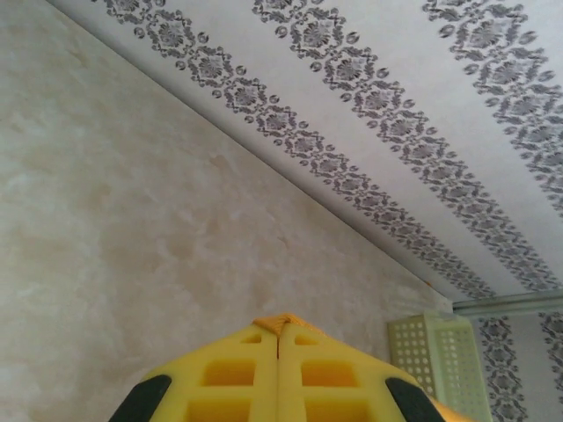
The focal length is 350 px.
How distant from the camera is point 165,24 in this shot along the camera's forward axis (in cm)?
41.0

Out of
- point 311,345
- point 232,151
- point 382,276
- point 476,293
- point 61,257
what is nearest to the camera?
point 311,345

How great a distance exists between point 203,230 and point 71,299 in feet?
0.561

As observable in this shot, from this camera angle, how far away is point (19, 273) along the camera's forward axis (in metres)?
0.307

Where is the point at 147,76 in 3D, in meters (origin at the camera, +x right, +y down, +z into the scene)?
(-0.173, -0.185, 0.465)

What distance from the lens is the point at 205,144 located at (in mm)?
499

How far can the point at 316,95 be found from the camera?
461 millimetres

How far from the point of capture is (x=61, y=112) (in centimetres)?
37.4

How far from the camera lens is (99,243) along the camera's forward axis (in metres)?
0.361

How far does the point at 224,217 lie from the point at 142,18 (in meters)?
0.264

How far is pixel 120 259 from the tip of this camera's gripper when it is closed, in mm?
324

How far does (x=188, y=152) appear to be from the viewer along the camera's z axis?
18.70 inches

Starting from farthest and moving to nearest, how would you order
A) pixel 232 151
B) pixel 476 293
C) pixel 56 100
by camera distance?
1. pixel 476 293
2. pixel 232 151
3. pixel 56 100

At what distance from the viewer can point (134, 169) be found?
41.3 centimetres

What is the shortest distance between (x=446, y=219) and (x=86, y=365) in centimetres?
60.3

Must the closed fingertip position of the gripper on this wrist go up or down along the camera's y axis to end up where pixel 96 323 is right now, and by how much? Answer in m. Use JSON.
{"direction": "down", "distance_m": 0.073}

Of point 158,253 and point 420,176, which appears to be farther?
point 420,176

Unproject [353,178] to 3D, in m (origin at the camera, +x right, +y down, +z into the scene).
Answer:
(0.131, -0.061, 0.586)

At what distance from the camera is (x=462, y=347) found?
0.737 m

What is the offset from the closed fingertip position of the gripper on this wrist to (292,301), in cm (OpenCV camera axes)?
(2.5, 9.7, 42.8)

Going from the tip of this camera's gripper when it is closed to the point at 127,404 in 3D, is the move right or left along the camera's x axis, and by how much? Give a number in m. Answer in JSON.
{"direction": "left", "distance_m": 0.025}

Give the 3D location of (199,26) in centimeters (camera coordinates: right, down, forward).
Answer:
(-9.0, -22.1, 40.6)

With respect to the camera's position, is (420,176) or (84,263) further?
(420,176)

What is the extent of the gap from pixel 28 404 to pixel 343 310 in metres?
0.447

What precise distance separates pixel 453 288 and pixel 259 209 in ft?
2.016

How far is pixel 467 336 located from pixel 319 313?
401 mm
